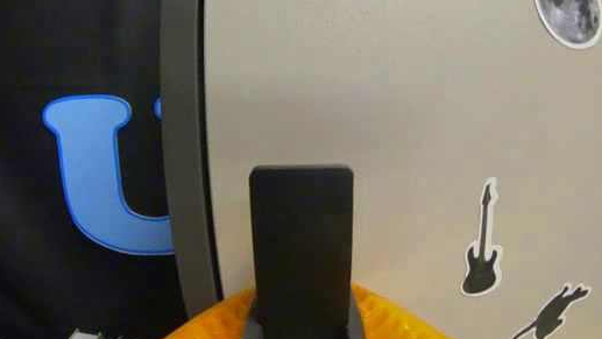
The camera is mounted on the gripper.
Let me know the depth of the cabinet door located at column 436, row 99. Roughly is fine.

139 mm

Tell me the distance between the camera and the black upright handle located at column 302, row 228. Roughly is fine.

110 mm

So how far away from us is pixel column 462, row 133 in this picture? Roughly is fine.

142 mm

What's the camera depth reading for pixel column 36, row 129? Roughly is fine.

531 mm

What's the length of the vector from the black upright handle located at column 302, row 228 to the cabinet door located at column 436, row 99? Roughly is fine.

77 mm

